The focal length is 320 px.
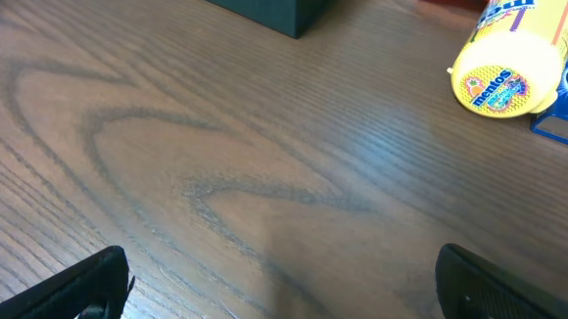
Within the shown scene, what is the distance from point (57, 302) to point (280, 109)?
0.582 ft

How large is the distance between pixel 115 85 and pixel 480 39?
250 mm

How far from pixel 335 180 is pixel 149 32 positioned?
0.197 metres

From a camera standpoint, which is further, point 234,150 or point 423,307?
point 234,150

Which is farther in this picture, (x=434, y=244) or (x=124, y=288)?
(x=434, y=244)

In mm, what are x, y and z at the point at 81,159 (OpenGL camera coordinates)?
(-134, 0, -206)

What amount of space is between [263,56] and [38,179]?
177mm

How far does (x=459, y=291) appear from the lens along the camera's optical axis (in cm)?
8.5

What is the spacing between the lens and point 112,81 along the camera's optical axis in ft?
0.775

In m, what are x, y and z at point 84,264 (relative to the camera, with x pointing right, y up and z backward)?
(-0.050, -0.026, -0.078)

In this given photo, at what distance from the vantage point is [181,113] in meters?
0.222

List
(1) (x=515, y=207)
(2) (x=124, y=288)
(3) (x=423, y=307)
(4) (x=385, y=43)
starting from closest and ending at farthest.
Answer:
(2) (x=124, y=288)
(3) (x=423, y=307)
(1) (x=515, y=207)
(4) (x=385, y=43)

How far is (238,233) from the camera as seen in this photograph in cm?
18.4

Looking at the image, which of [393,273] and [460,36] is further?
[460,36]

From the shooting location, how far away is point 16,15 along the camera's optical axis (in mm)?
271

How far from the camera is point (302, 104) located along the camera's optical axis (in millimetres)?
226

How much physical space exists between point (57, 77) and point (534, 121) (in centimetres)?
34.5

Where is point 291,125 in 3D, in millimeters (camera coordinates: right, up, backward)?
(5, 23, -218)

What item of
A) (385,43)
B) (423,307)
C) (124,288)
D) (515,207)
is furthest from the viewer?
(385,43)

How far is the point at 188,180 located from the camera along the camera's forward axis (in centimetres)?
19.9

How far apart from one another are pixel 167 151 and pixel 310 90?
109mm

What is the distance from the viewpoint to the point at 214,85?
0.234 meters

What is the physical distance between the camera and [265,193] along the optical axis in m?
0.195
